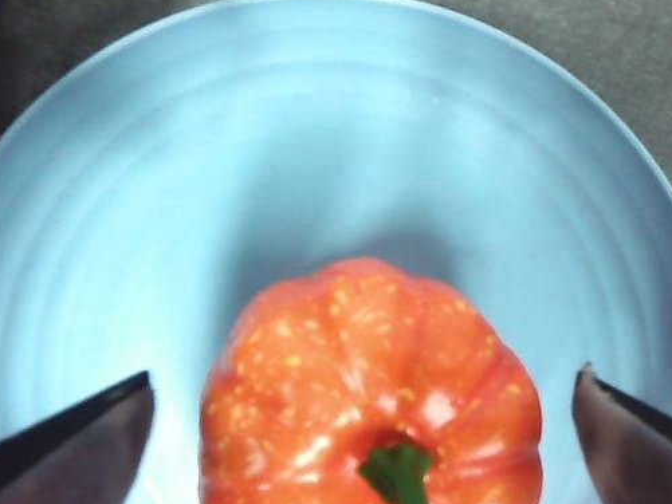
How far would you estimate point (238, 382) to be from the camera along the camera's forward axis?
0.12 m

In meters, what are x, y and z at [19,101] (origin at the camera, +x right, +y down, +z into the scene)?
(-0.091, -0.043, 0.181)

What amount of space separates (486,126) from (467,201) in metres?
0.02

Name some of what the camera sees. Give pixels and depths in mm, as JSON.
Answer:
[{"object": "plate", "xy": [330, 153], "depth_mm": 176}, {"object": "pumpkin", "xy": [369, 426], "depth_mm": 113}]

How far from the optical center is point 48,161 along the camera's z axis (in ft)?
0.53

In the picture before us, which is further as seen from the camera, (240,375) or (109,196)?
(109,196)

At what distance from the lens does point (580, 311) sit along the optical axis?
0.17 m

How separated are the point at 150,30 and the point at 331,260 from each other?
0.08 metres

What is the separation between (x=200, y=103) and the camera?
0.17 m

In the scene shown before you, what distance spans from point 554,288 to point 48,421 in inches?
5.22

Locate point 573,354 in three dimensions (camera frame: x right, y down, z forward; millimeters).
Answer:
(69, 30, 172)

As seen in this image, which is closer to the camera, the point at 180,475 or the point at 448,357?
the point at 448,357

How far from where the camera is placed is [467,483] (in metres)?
0.12

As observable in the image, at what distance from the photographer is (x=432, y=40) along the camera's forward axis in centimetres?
15.9

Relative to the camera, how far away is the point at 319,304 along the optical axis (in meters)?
0.12

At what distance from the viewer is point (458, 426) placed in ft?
0.39

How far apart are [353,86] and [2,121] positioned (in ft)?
0.33
